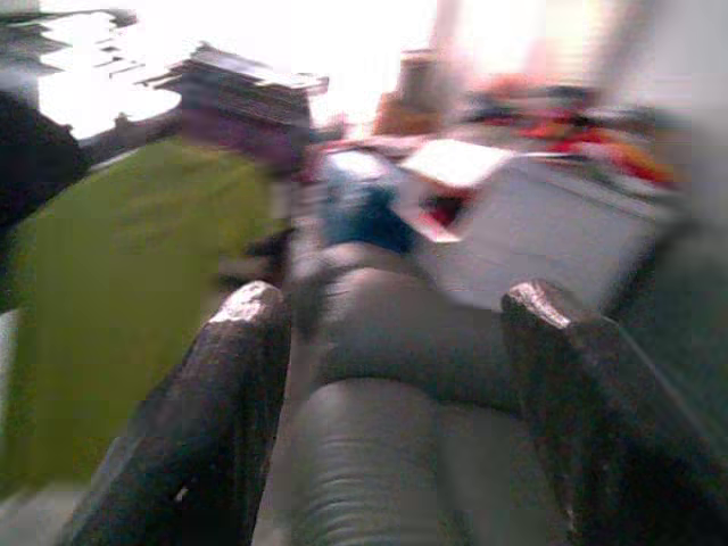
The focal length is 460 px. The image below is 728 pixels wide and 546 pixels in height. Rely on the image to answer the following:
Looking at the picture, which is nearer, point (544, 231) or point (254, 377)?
point (254, 377)

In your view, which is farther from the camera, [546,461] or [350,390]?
[350,390]

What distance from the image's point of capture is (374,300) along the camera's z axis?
826mm

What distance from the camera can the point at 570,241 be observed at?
2.802 ft

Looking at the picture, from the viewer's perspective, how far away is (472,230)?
0.819 m

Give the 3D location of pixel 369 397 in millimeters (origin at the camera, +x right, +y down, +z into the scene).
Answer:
(11, 216, 755)

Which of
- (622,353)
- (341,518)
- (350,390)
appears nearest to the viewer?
(622,353)

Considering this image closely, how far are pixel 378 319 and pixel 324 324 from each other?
94mm

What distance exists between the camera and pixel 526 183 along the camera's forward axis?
0.796 metres

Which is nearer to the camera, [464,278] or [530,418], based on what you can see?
[530,418]

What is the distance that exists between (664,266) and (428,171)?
19.76 inches

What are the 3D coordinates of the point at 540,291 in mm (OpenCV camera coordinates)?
(35, 5, 90)

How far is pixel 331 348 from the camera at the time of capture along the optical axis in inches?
30.99

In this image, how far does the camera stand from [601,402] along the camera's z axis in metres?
0.063

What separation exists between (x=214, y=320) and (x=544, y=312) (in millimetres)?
57

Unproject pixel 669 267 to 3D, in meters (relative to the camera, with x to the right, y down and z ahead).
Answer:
(0.595, 0.004, 0.887)

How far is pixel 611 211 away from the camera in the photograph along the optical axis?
83.9 centimetres

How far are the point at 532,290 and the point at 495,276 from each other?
799mm

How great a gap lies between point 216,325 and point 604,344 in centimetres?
6.1

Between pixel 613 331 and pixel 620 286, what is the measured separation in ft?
3.193

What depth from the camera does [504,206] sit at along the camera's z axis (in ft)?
2.654

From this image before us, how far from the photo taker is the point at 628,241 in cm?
87.1

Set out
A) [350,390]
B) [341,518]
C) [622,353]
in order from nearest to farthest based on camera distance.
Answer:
1. [622,353]
2. [341,518]
3. [350,390]
